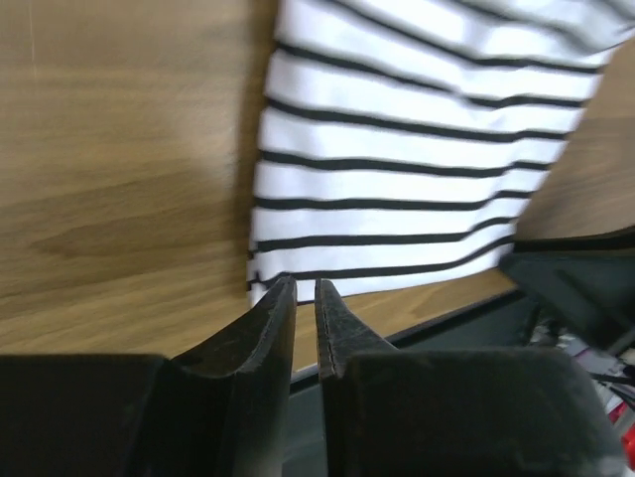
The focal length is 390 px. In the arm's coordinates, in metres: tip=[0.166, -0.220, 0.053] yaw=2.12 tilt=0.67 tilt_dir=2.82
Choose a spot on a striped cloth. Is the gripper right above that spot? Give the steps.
Striped cloth: pixel (418, 116)
Spot straight below the gripper: (271, 253)
Gap right in the image ≈ 0.070 m
Gap up in the image ≈ 0.053 m
Image right, in the arm's axes = (cos(yaw), sin(yaw)) = (cos(2.12), sin(2.12)) = (-0.522, 0.853)
Image up, in the arm's axes = (-sin(yaw), cos(yaw)) = (-0.853, -0.522)
Move = gap right × image right + gap up × image up = 0.070 × (-0.522, 0.853) + 0.053 × (-0.853, -0.522) = (-0.082, 0.032) m
New position = tip + move = (0.166, -0.220) + (-0.082, 0.032) = (0.084, -0.188) m
Distance to move = √((-0.082)² + 0.032²) = 0.088 m
Lined up (within 0.02 m)? 0.088 ≥ 0.02, so no
